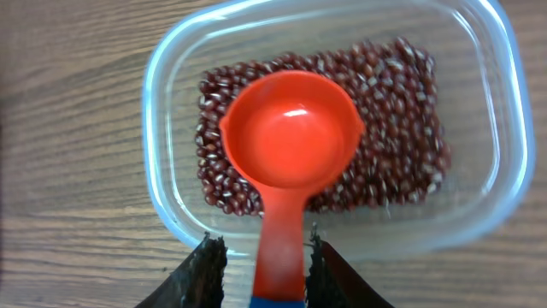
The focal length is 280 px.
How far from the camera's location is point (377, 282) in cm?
17.4

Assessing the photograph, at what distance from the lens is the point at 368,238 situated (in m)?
0.177

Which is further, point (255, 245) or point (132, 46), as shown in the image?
point (132, 46)

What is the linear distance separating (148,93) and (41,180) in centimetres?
16.7

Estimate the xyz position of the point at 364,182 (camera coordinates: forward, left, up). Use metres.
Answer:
(0.151, -0.051, -0.016)

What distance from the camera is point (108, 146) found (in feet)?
0.702

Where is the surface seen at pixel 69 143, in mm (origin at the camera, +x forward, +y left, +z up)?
(220, 161, 7)

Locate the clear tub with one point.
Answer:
[158, 102]

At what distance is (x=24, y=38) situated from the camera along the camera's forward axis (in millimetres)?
236

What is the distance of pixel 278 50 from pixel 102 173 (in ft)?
0.534

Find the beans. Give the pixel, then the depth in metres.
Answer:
[402, 154], 0.151 metres

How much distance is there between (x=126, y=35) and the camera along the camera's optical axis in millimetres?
219

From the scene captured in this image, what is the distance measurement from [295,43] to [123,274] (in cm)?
20.9

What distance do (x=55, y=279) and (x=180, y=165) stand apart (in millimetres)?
135

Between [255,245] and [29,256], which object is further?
[29,256]

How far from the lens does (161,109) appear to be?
0.431ft

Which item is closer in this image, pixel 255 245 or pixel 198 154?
pixel 198 154

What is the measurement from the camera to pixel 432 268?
0.557 feet

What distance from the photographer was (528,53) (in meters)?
0.171
